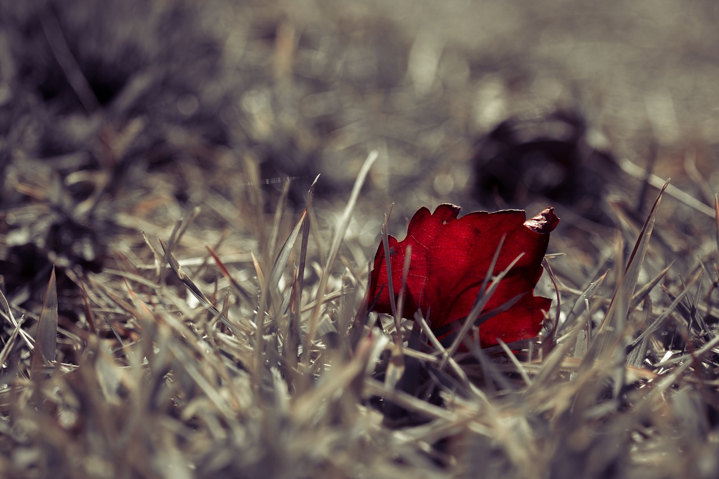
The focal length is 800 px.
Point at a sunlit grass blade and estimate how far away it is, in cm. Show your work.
Location: (48, 325)
Edge pixels: (43, 364), (54, 268)
Apparent size = √((54 - 43)² + (364 - 268)²) = 97 px
True size ≈ 2.4 cm
Distance = focal length · true size / apparent size = 800 · 2.4 / 97 = 19.8 cm
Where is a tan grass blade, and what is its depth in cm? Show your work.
Location: (338, 240)
Edge pixels: (307, 342), (374, 150)
Apparent size = √((374 - 307)² + (342 - 150)²) = 203 px
True size ≈ 5.1 cm
Distance = focal length · true size / apparent size = 800 · 5.1 / 203 = 20.1 cm
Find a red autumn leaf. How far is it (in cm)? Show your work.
Location: (467, 269)
Edge pixels: (372, 272), (541, 269)
Apparent size = √((541 - 372)² + (272 - 269)²) = 169 px
True size ≈ 4.2 cm
Distance = focal length · true size / apparent size = 800 · 4.2 / 169 = 19.9 cm
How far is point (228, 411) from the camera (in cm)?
16.8
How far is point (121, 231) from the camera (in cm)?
29.0
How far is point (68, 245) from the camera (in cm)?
26.9
